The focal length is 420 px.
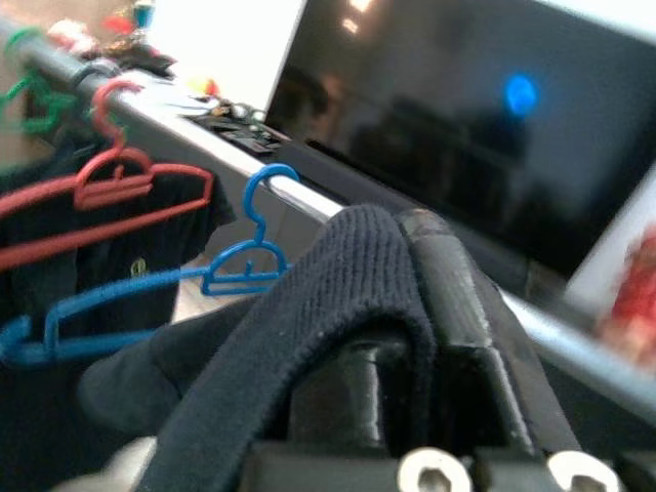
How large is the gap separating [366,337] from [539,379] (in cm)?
3.5

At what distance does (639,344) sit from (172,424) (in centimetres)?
106.4

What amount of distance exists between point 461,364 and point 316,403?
0.029 meters

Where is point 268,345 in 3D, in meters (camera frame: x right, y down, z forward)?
(-0.012, 0.020, 0.083)

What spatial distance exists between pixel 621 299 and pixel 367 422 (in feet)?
3.560

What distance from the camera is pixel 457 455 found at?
0.080 meters

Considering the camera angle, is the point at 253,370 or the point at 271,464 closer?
the point at 271,464

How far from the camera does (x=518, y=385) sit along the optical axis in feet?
0.247

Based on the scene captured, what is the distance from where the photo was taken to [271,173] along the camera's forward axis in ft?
1.053

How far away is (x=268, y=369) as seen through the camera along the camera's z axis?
0.079m

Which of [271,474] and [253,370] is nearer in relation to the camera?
[271,474]

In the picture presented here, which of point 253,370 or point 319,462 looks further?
point 253,370

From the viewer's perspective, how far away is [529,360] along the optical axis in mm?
82

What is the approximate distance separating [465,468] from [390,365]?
20 mm

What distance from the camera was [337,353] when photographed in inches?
3.00

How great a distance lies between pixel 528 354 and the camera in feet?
0.275

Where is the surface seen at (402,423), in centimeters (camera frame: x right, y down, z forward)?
(1.4, 3.4, 8.0)

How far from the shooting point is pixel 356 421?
6.7cm

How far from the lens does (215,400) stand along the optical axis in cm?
8.5

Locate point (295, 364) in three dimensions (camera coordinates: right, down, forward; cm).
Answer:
(-0.6, 2.2, 7.5)
